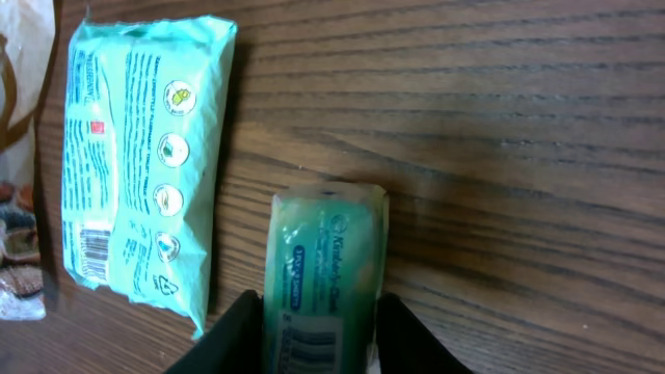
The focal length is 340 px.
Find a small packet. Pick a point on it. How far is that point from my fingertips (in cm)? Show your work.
Where the fingertips would meet: at (328, 309), depth ≈ 9.5 cm
Small packet: at (149, 71), depth ≈ 12.4 cm
Ahead = object depth - fingertip depth = 12.4 - 9.5 = 2.9 cm
Right of the fingertips ≈ -6.7 cm
Down from the fingertips ≈ -7.7 cm
Distance = √(ahead² + right² + down²) = √(2.9² + (-6.7)² + (-7.7)²) = 10.6 cm
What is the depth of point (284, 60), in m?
0.133
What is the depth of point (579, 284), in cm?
10.2
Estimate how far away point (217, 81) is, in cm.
12.4
